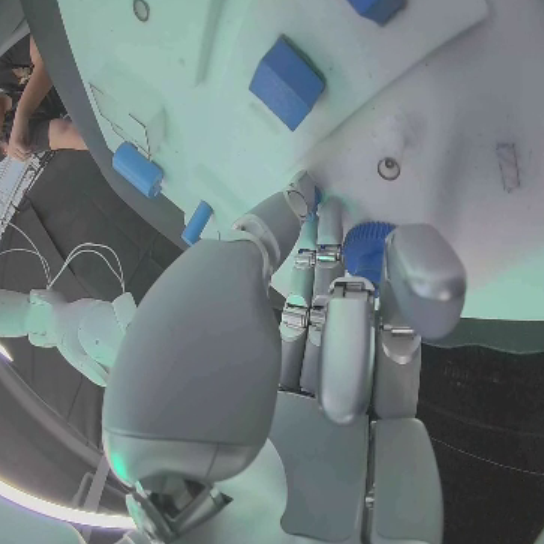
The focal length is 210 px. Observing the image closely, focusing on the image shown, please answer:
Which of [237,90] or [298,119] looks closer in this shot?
[298,119]

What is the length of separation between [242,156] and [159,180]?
0.160m

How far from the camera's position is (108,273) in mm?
1001

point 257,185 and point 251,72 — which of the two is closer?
point 251,72

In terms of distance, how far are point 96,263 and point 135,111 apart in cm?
130.7

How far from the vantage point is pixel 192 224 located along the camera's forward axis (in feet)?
0.636

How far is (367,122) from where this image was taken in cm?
7.1

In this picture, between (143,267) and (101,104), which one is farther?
(143,267)

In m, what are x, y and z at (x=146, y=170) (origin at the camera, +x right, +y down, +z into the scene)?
(-0.148, -0.098, 0.201)

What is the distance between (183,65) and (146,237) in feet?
4.143

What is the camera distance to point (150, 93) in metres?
0.114

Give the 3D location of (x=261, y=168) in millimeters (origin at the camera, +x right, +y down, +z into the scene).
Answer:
(-6, -54, 125)

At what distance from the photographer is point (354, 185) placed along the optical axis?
0.330 feet

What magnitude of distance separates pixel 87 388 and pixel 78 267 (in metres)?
0.637

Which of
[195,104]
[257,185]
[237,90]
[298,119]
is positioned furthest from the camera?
[257,185]

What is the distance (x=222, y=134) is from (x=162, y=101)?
5.8cm

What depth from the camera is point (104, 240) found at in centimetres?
97.5

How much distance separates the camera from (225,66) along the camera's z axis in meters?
0.078

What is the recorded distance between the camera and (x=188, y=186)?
0.211 meters

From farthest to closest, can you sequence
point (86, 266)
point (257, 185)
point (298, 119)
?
point (86, 266), point (257, 185), point (298, 119)

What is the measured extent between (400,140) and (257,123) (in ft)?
0.231

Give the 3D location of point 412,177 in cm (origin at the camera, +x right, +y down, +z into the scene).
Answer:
(6.5, -3.5, 7.7)

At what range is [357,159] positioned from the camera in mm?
88
